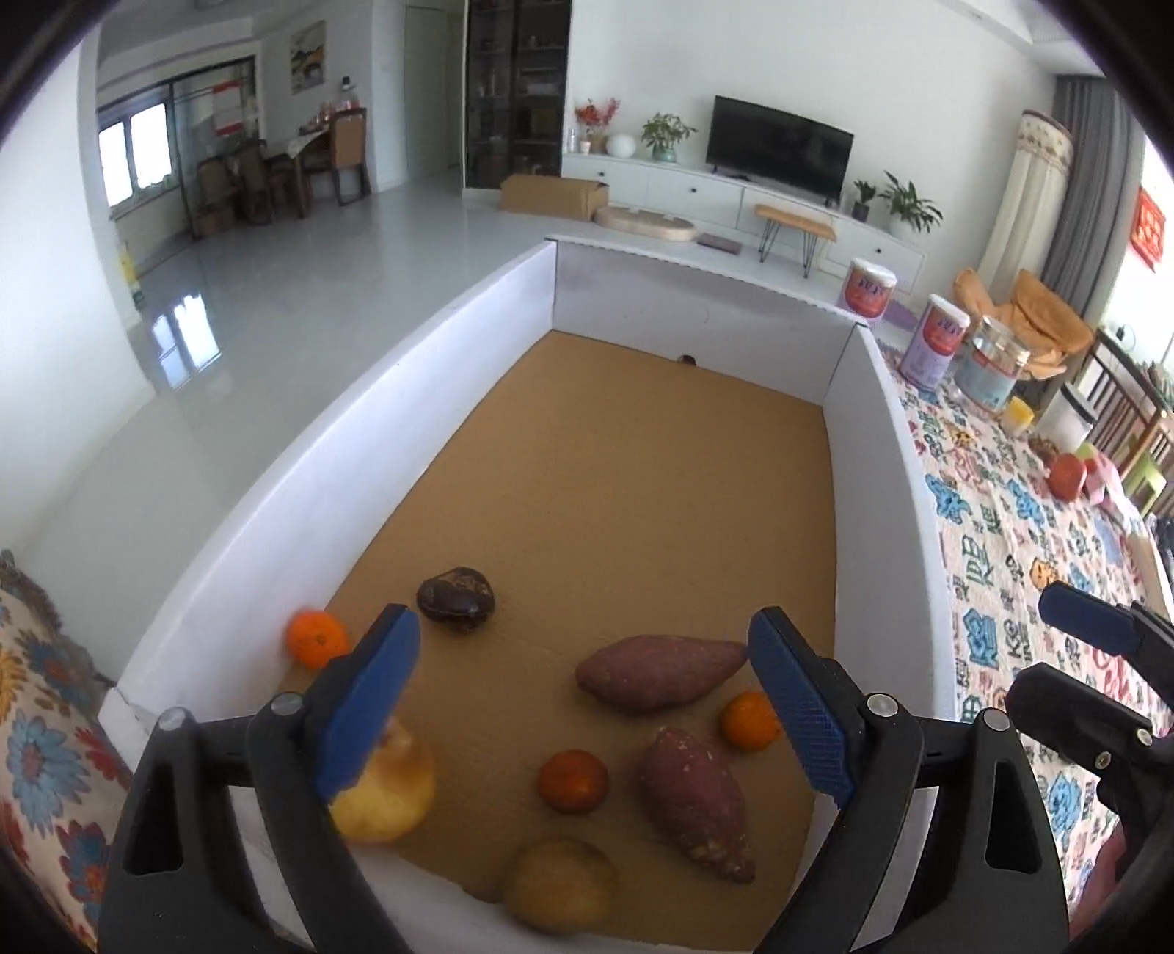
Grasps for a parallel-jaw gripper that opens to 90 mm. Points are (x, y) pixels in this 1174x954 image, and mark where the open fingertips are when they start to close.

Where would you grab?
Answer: [[435, 557], [491, 660]]

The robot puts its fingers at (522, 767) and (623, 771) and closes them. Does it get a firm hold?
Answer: Yes

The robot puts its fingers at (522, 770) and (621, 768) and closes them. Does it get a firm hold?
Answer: Yes

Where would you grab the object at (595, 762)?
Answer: [[531, 749], [617, 815]]

